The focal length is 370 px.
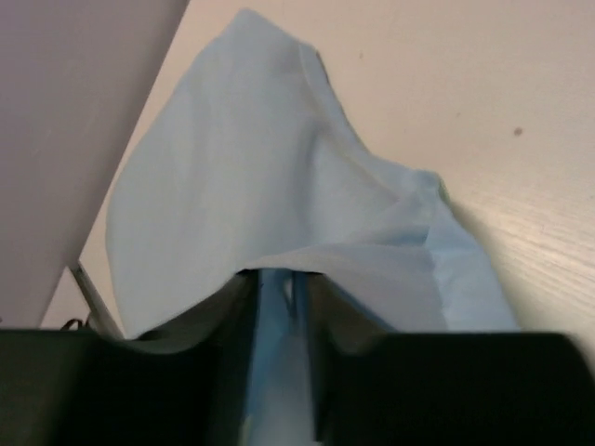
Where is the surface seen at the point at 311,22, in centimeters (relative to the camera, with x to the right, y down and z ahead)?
(1.9, -27.7, 48.6)

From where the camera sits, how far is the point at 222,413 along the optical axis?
98 millimetres

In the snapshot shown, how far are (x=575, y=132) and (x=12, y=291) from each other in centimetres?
100.1

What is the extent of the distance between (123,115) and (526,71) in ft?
2.490

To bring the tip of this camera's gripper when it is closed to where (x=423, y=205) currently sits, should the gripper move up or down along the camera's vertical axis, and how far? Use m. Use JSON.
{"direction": "up", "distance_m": 0.035}

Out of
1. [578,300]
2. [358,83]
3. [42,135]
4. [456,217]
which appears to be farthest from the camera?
[42,135]

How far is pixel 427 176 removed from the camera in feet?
1.078

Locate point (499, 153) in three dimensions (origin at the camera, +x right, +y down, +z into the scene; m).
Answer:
(0.169, -0.063, 0.303)

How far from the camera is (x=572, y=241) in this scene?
0.259 meters

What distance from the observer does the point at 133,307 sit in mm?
569

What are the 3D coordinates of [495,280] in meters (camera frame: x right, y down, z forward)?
(0.139, 0.036, 0.255)

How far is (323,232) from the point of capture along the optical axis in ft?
1.205

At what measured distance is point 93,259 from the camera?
746mm

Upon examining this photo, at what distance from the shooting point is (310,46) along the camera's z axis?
1.555 ft

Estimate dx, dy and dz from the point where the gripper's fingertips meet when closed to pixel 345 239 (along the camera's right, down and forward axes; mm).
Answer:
(50, -7, 187)

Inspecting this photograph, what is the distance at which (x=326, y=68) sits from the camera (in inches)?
17.68

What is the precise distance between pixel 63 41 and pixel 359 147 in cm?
63.3

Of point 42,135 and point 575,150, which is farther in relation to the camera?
point 42,135

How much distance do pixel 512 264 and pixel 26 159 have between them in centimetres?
83.5

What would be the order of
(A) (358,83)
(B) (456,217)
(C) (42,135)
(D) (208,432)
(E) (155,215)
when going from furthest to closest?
1. (C) (42,135)
2. (E) (155,215)
3. (A) (358,83)
4. (B) (456,217)
5. (D) (208,432)

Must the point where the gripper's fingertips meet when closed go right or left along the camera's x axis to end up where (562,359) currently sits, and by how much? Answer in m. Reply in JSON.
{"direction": "right", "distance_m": 0.030}

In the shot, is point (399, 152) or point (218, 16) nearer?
point (399, 152)

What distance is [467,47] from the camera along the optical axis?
341 mm

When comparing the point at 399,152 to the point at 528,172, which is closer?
the point at 528,172

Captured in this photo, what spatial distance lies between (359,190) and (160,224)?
13.73 inches

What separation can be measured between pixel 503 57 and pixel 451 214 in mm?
154

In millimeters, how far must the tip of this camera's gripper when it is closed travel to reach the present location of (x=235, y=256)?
305
